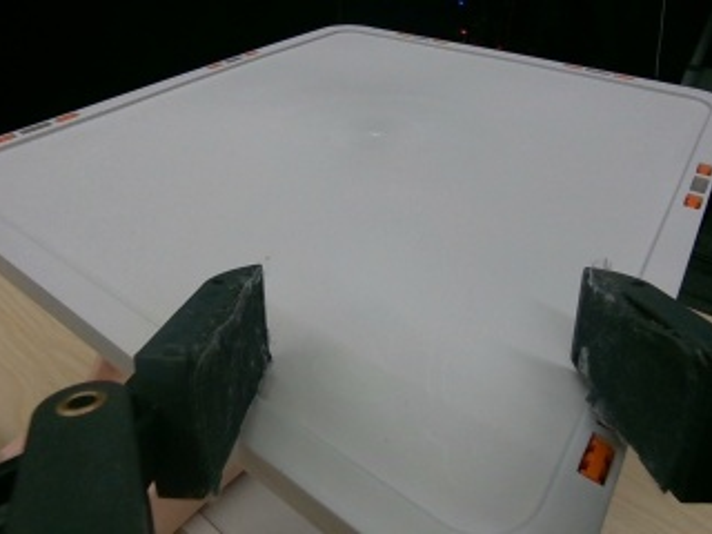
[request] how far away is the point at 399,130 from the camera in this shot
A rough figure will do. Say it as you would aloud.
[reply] Eight inches.
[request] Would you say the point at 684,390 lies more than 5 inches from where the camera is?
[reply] No.
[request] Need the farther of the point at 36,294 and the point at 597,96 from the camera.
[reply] The point at 597,96.
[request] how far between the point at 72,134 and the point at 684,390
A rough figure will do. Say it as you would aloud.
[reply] Nine inches.
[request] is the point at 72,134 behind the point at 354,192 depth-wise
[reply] Yes.
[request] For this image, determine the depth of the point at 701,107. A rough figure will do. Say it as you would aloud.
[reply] Nine inches.
